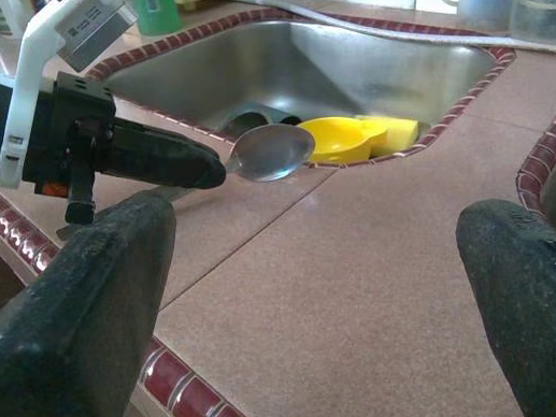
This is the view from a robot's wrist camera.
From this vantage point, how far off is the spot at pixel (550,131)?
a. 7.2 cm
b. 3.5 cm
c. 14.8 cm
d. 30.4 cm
d
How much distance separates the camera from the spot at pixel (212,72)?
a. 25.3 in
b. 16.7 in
a
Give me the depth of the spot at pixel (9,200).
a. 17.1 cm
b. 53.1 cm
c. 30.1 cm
c
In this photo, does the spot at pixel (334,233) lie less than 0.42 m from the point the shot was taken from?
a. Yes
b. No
a
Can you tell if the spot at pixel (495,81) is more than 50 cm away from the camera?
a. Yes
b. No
b
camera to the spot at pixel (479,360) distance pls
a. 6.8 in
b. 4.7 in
a
